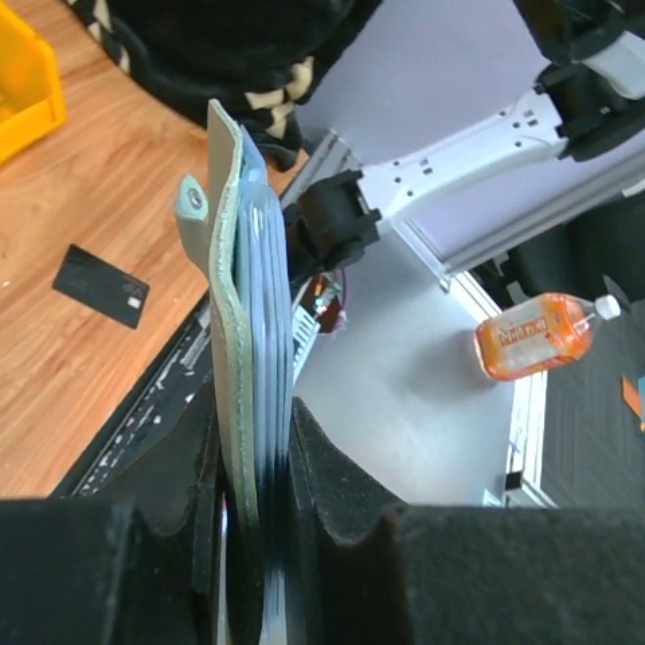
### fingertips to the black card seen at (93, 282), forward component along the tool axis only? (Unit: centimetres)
29.0 centimetres.

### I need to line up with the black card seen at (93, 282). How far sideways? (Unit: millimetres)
Left: 158 millimetres.

